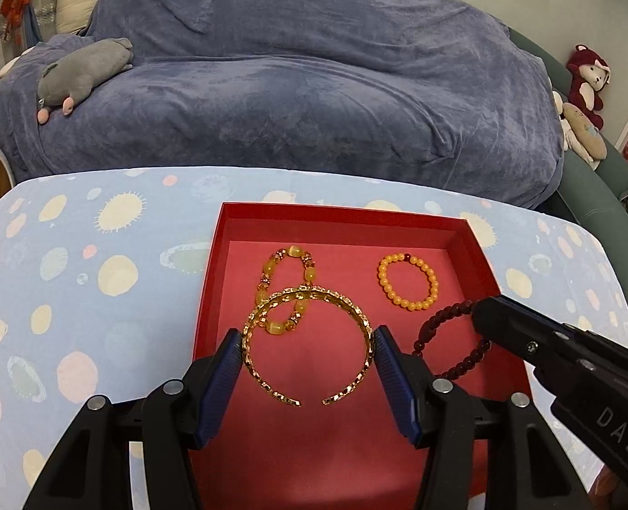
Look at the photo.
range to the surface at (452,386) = 7.3 centimetres
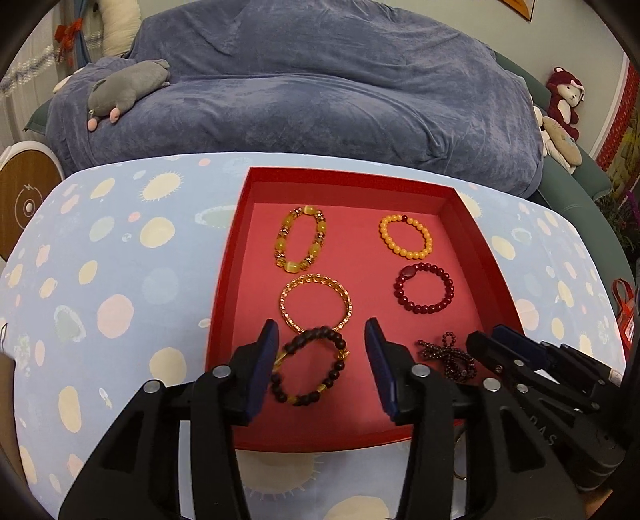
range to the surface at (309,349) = 18.2 centimetres
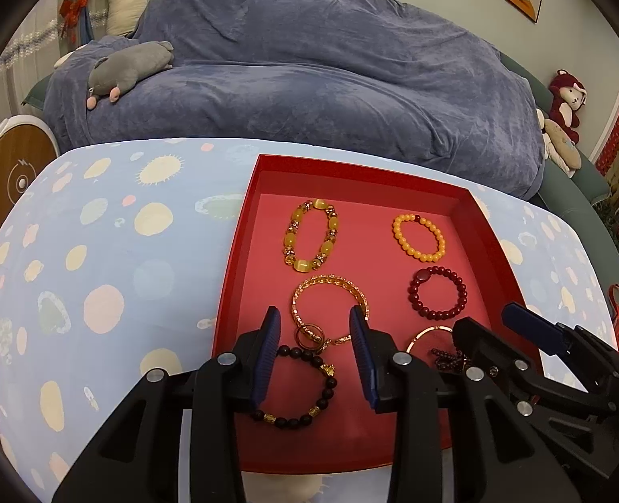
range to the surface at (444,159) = 72.8 centimetres
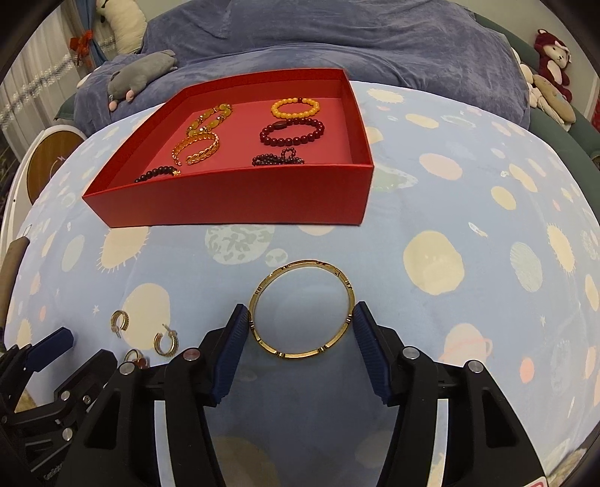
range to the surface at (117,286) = 14.2 centimetres
